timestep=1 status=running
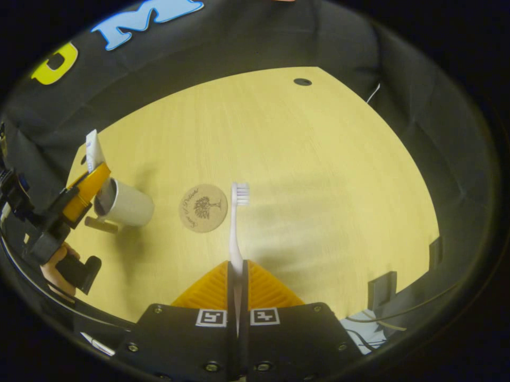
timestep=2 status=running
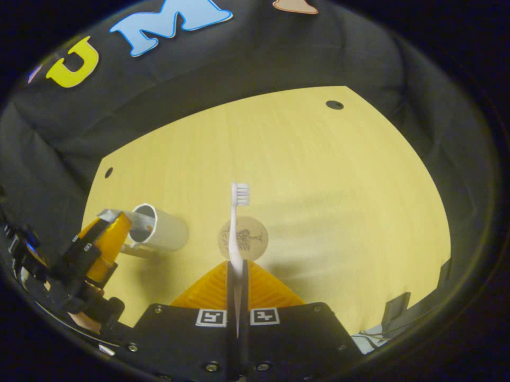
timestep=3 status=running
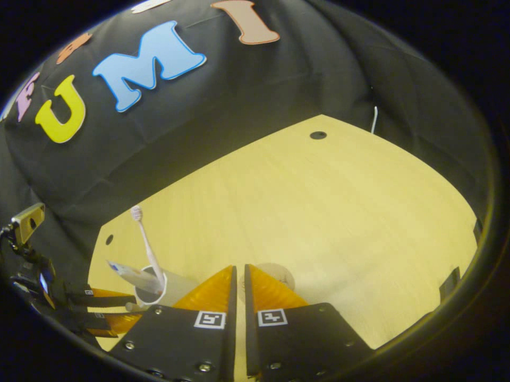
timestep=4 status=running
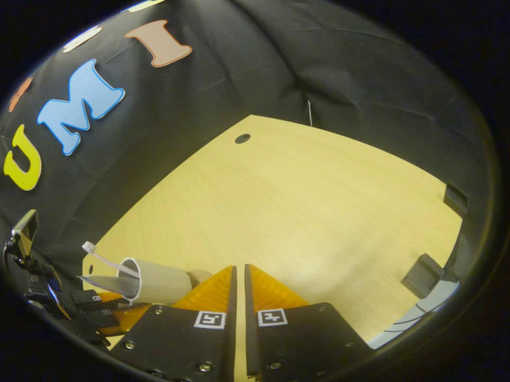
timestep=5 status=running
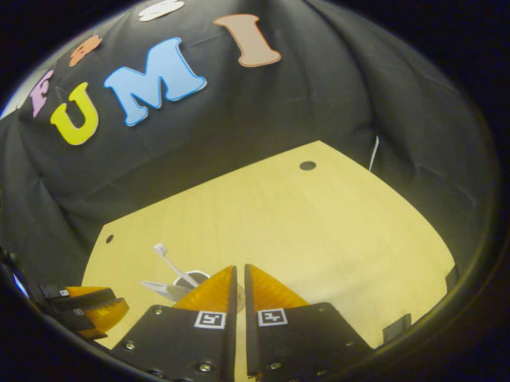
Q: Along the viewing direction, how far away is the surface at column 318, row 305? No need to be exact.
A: Approx. 68 millimetres.
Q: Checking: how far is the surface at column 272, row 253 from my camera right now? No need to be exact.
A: Approx. 321 millimetres.
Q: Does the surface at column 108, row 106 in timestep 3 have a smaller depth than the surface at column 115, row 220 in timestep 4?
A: Yes.
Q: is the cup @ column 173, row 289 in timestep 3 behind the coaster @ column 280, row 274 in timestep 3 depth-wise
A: No.
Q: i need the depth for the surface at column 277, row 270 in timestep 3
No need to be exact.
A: Approx. 236 millimetres.
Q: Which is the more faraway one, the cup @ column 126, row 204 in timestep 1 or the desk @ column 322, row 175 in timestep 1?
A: The desk.
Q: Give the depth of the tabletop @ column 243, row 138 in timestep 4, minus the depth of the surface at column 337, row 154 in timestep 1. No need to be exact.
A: 203 millimetres.
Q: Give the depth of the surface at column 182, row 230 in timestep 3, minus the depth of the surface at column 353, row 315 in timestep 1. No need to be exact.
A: 163 millimetres.
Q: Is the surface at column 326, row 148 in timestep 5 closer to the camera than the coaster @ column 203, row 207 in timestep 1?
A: No.
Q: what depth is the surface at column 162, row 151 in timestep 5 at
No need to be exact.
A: Approx. 499 millimetres.
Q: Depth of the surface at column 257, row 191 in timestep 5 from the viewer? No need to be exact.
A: Approx. 477 millimetres.
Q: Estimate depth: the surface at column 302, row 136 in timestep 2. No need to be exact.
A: Approx. 368 millimetres.
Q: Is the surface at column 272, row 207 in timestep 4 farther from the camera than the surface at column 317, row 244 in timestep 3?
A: Yes.
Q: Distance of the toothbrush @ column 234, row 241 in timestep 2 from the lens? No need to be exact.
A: Approx. 146 millimetres.
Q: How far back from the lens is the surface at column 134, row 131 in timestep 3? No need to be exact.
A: Approx. 415 millimetres.
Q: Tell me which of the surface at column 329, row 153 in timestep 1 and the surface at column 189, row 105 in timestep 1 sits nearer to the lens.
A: The surface at column 329, row 153 in timestep 1.
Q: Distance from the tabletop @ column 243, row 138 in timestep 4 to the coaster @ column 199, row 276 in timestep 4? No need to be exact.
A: Approx. 433 millimetres.
